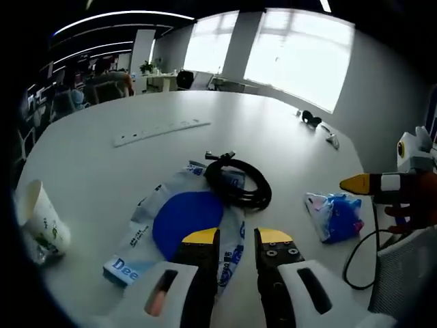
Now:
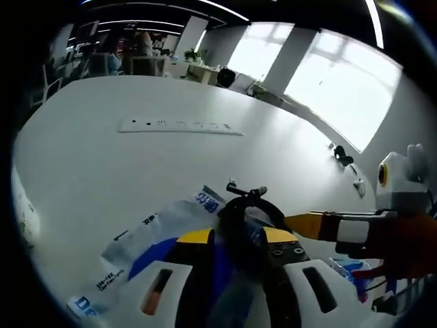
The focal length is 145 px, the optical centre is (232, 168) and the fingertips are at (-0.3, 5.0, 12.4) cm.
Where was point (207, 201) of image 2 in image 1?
[194, 169]
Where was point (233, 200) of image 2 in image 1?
[212, 164]
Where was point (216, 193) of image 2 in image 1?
[198, 162]
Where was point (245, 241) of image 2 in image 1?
[227, 185]
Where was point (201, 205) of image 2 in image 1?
[191, 172]
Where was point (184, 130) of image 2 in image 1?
[162, 133]
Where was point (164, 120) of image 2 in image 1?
[145, 130]
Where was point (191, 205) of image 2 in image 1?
[184, 173]
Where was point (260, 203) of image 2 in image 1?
[233, 163]
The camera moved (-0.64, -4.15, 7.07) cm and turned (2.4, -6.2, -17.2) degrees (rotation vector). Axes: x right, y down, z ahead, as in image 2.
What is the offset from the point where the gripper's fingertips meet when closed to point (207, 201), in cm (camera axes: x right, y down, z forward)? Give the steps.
Same point in image 1: (194, 169)
Lens distortion: small
Corrected for the turn = (194, 169) rotated by (-2.4, 6.2, 17.2) degrees = (211, 166)
Parallax in y = 166 - 201 = -35 px
Pixels from centre = 166 - 168 = -2 px
Depth = (focal length × move down - pixels from centre × move ahead) / parallax = (145 × (-4.15) - (-2) × 7.07) / (-35) = (-601.75 - (-14.14)) / (-35) = -587.61 / (-35) = 16.8 cm
Right of the camera ≈ -2.9 cm
Down from the camera ≈ 4.0 cm
From the fingertips = (right, down, depth) - fingertips = (-2.9, 4.0, 16.8) - (-0.3, 5.0, 12.4) = (-2.6, -1.0, 4.4) cm
Between the fingers? no
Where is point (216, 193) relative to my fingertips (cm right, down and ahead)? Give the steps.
Same point in image 1: (198, 162)
Lens distortion: small
Corrected for the turn = (198, 162) rotated by (-2.4, 6.2, 17.2) degrees = (216, 161)
Parallax in y = 161 - 193 = -32 px
Pixels from centre = 161 - 168 = -7 px
Depth = (focal length × move down - pixels from centre × move ahead) / parallax = (145 × (-4.15) - (-7) × 7.07) / (-32) = (-601.75 - (-49.49)) / (-32) = -552.26 / (-32) = 17.3 cm
Right of the camera = (x - centre x) × depth / focal length = (216 - 232) × 17.3 / 145 = -1.9 cm
Down from the camera = (y - centre y) × depth / focal length = (193 - 168) × 17.3 / 145 = 3.0 cm
From the fingertips = (right, down, depth) - fingertips = (-1.9, 3.0, 17.3) - (-0.3, 5.0, 12.4) = (-1.6, -2.0, 4.9) cm
Between the fingers? no
